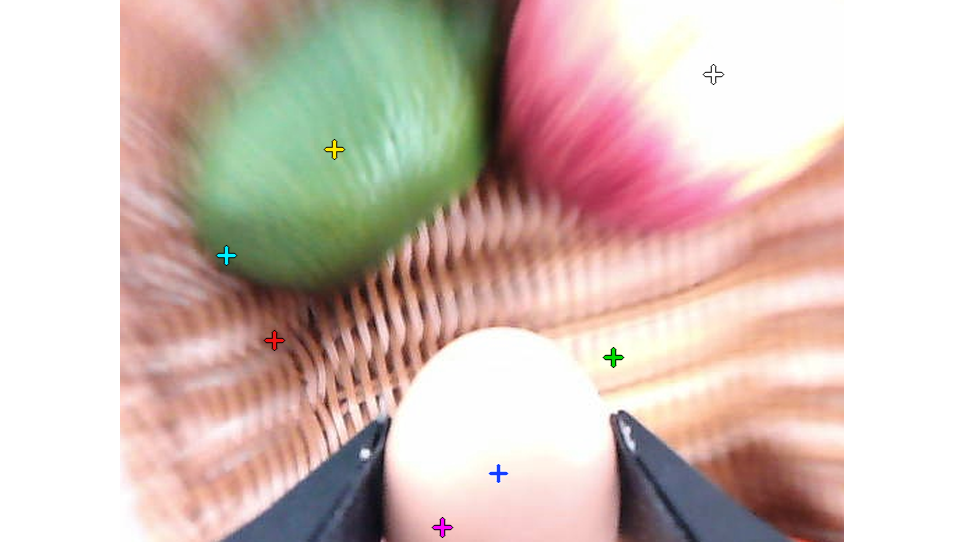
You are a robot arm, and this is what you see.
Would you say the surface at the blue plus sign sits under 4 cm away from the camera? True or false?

false

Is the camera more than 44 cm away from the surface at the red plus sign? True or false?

false

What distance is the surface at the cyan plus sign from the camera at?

15.1 cm

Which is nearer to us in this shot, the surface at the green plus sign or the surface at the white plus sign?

the surface at the white plus sign

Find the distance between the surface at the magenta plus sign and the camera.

9.6 cm

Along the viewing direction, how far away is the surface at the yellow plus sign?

13.7 cm

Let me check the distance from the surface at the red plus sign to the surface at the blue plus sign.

10.5 cm

